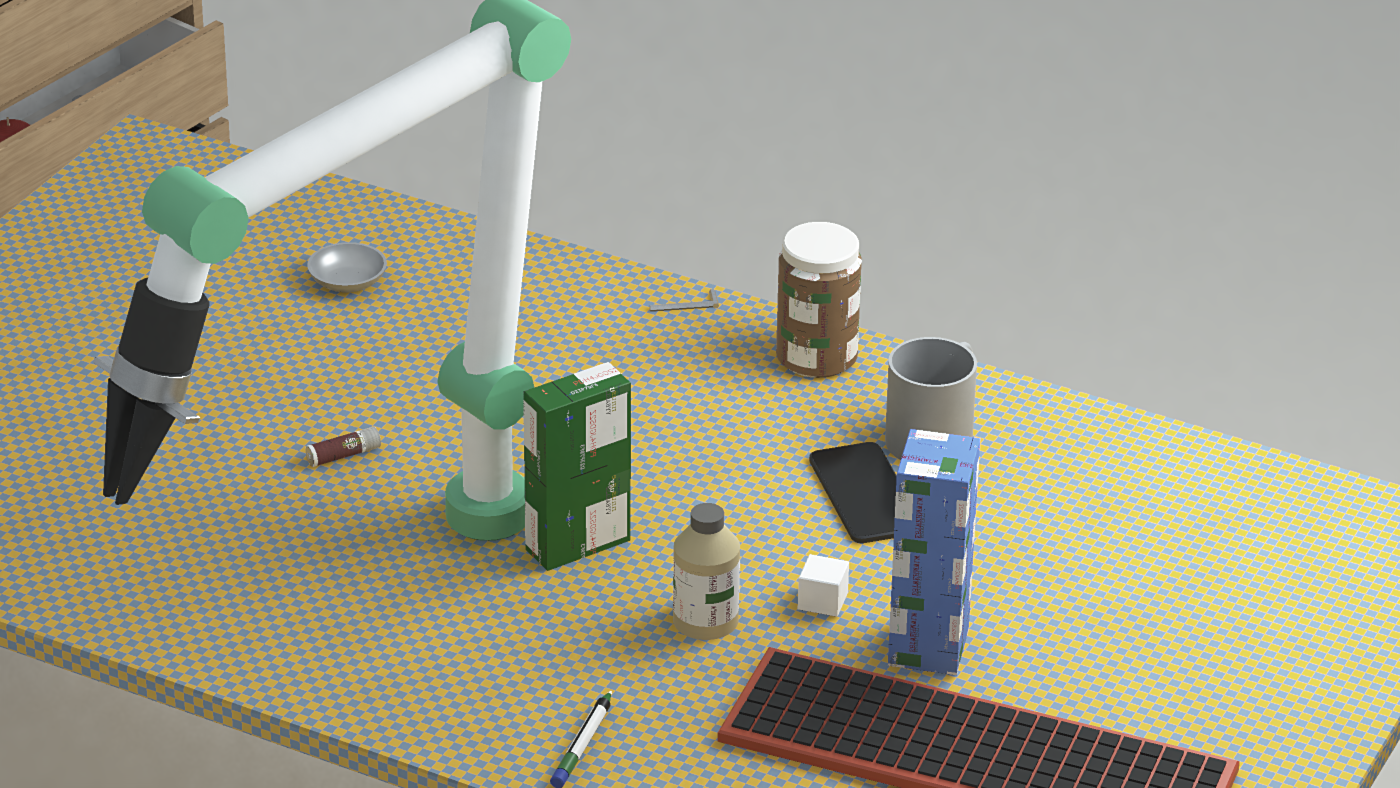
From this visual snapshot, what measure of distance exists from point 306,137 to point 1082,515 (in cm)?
87.1

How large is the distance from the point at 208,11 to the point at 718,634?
2.462 meters

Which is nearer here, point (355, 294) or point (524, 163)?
point (524, 163)

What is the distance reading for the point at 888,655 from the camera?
12.548 ft

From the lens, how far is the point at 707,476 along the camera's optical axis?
4067mm

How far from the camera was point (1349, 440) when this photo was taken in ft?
17.230

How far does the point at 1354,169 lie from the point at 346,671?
2.360 metres

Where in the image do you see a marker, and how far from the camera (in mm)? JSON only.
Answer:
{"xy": [581, 741], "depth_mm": 3720}

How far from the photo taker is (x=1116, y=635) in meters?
3.873

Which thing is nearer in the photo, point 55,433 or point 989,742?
point 989,742

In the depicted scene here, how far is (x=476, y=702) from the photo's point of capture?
3.782 m

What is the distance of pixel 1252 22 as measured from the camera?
6.100m

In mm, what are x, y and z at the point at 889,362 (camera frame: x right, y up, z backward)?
(180, 30, -4064)

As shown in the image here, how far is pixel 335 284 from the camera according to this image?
4294mm

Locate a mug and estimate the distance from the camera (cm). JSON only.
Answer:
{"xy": [929, 390], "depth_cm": 403.5}

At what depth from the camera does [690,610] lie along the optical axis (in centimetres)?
384.5

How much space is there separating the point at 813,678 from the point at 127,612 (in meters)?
0.628

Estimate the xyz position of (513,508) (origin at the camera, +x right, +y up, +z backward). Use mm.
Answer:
(-173, -106, -3966)

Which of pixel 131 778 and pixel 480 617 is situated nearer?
pixel 480 617
